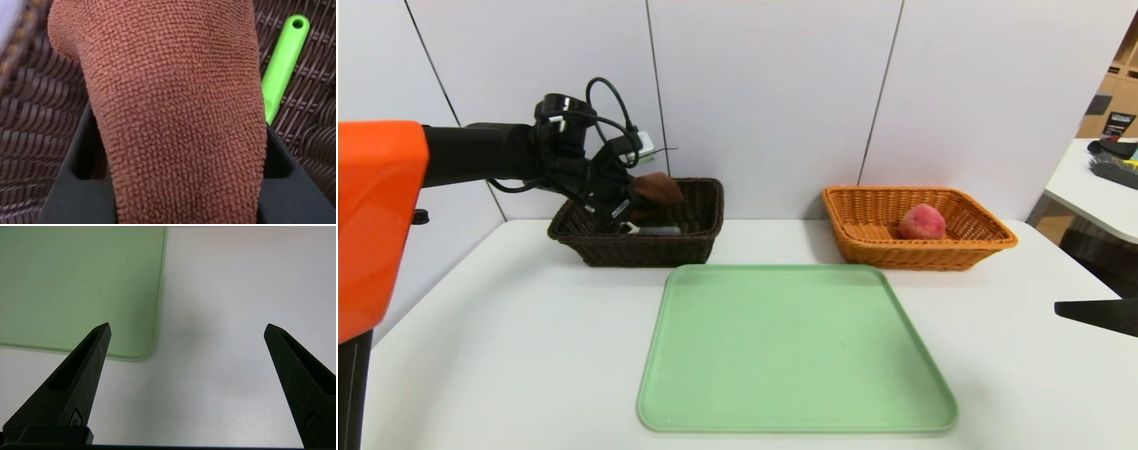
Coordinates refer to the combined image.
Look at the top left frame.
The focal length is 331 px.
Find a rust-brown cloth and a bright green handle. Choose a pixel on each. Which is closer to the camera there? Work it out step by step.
Rust-brown cloth: pixel (162, 57), depth: about 7.1 cm
Bright green handle: pixel (283, 62), depth: about 20.1 cm
Comparison: 7.1 < 20.1
Closer: rust-brown cloth
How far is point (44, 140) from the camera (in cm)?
22.3
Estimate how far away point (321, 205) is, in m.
0.076
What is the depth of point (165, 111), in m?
0.071
